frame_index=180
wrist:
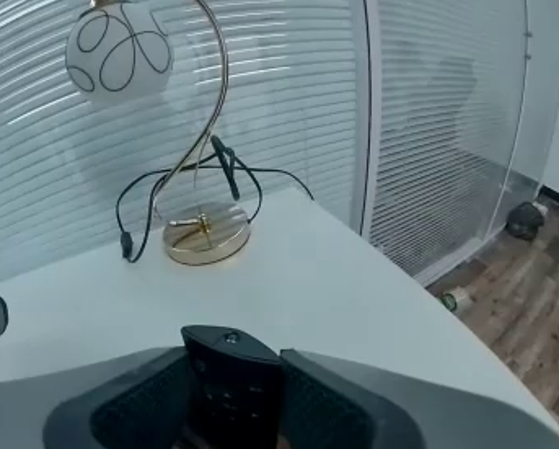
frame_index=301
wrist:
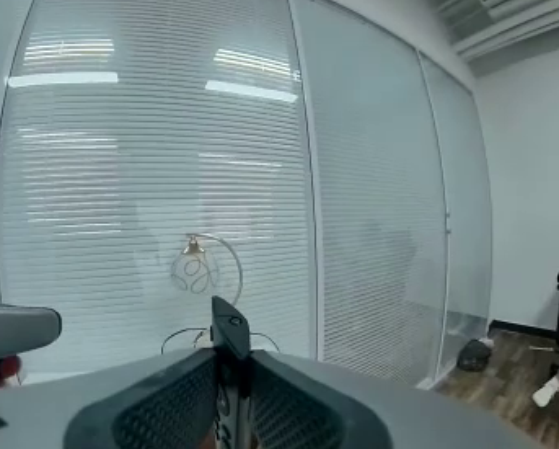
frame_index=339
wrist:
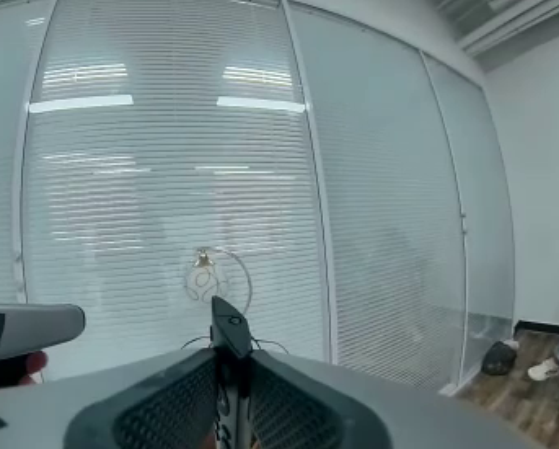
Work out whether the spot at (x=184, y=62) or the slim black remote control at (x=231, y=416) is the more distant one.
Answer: spot at (x=184, y=62)
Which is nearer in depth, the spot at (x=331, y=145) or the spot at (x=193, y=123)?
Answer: spot at (x=193, y=123)
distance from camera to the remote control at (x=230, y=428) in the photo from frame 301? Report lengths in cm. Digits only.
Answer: 9.4
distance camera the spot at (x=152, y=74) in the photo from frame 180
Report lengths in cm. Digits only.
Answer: 22.6
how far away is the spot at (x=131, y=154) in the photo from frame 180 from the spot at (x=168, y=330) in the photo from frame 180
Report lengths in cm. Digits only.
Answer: 31.4
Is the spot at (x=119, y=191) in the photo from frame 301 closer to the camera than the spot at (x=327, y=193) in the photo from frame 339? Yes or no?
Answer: Yes
